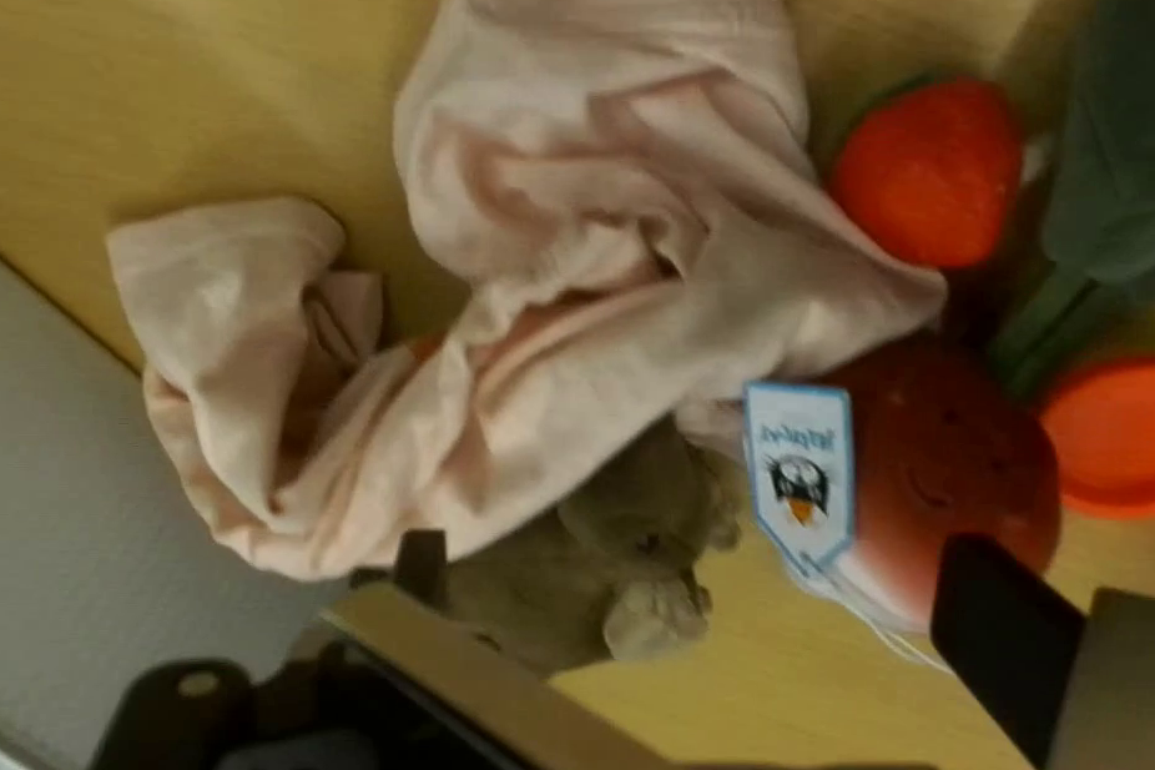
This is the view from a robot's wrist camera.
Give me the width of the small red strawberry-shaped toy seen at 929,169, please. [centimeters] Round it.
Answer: Roughly 4 cm.
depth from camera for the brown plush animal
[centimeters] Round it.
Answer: Roughly 31 cm.
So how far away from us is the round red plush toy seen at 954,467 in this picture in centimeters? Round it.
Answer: Roughly 22 cm.
